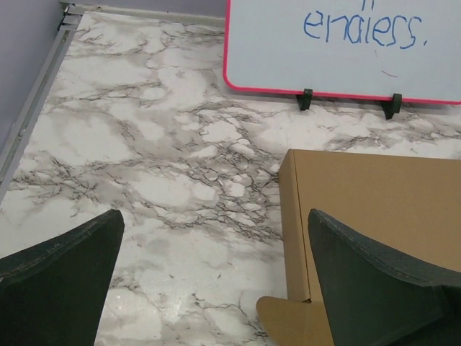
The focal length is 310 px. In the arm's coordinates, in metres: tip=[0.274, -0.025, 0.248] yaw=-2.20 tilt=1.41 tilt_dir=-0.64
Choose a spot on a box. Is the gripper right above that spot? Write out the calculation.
Box: pixel (416, 202)
Spot straight below the gripper: (200, 301)
Error right in the picture ≈ 0.252 m
Error up in the picture ≈ 0.104 m
Picture right, in the arm's axes = (cos(yaw), sin(yaw)) = (cos(-2.20), sin(-2.20)) = (-0.589, -0.808)
Picture up, in the arm's axes = (-sin(yaw), cos(yaw)) = (0.808, -0.589)
Move = error right × picture right + error up × picture up = 0.252 × (-0.589, -0.808) + 0.104 × (0.808, -0.589) = (-0.064, -0.265) m
Goal = tip + move = (0.274, -0.025) + (-0.064, -0.265) = (0.210, -0.290) m
Length of the move = √((-0.064)² + (-0.265)²) = 0.273 m
Lined up (within 0.02 m)? 0.273 ≥ 0.02, so no
